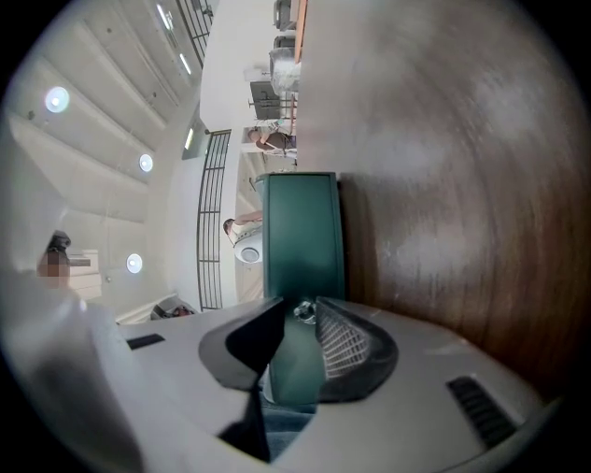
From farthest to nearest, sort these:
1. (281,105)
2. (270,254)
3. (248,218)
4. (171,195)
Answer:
(171,195), (281,105), (248,218), (270,254)

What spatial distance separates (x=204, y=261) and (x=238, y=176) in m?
2.90

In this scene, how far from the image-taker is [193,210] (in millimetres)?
3995

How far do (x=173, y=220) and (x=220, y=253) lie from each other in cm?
212.9

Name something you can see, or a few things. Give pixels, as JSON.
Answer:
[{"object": "small metal knob", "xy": [305, 311]}, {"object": "box", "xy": [299, 231]}]

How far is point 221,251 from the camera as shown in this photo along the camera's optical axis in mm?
4042

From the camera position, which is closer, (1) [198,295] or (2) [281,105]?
(2) [281,105]

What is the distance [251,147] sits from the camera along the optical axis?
407.1 centimetres

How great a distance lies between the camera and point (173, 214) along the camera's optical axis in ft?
12.74

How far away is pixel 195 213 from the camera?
399.9cm

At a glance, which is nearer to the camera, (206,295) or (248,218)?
(248,218)

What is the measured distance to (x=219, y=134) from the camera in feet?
13.36

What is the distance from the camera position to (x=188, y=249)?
393.8 centimetres

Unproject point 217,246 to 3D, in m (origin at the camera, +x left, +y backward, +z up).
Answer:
(2.444, -4.065, -0.313)

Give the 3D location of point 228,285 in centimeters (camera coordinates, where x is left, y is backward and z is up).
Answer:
(210.3, -405.3, -153.9)

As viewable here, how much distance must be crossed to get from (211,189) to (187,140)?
103.46 inches

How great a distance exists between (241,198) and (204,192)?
1.27 m

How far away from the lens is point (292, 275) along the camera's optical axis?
99 mm
